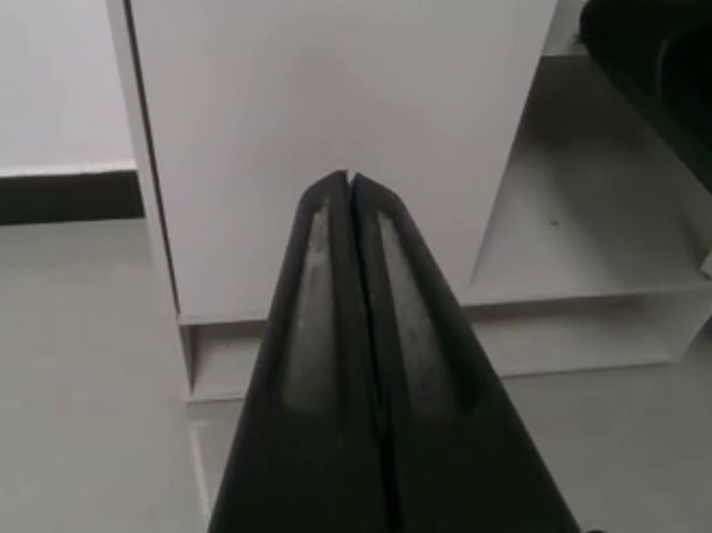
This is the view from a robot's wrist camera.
In the real scene, pixel column 39, row 102 and pixel column 46, row 209 are separated by 5.0 inches, point to point.
Ranking pixel column 84, row 278 and pixel column 39, row 13 by depth, the farther comes out as pixel column 84, row 278.
The camera sees pixel column 33, row 162 at a depth of 26.8 inches.
